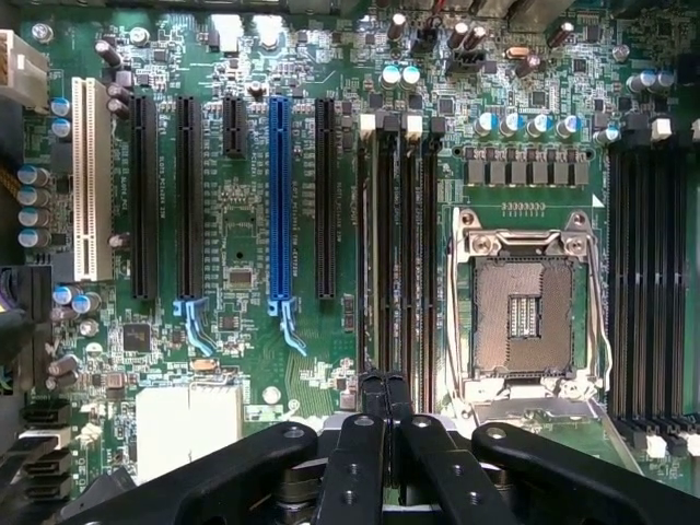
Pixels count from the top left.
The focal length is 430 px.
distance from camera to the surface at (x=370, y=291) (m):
0.20
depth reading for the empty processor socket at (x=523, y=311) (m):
0.21
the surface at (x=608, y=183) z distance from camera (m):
0.21
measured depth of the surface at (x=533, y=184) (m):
0.20
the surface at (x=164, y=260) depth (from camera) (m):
0.20
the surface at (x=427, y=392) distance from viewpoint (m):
0.20
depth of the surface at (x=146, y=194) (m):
0.19
